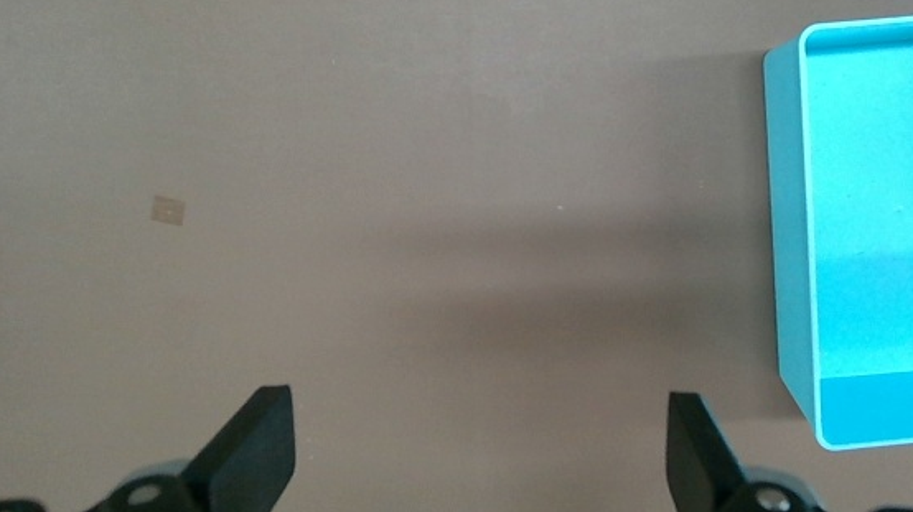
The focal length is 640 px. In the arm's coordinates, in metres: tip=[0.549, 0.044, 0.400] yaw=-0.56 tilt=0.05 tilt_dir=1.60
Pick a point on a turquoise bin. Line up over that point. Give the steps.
Turquoise bin: at (790, 241)
Going straight down, the gripper lands at: (525, 209)
Error right in the image ≈ 0.217 m
Error up in the image ≈ -0.024 m
Image right, in the arm's axes = (cos(yaw), sin(yaw)) = (cos(-0.56), sin(-0.56)) = (0.847, -0.531)
Image up, in the arm's axes = (-sin(yaw), cos(yaw)) = (0.531, 0.847)
Move = error right · image right + error up · image up = 0.217 · (0.847, -0.531) + (-0.024) · (0.531, 0.847) = (0.171, -0.136) m
New position = tip + move = (0.549, 0.044) + (0.171, -0.136) = (0.720, -0.092) m
Distance to move = √(0.171² + (-0.136)²) = 0.218 m
Lined up before moving (within 0.02 m)? 0.218 ≥ 0.02, so no
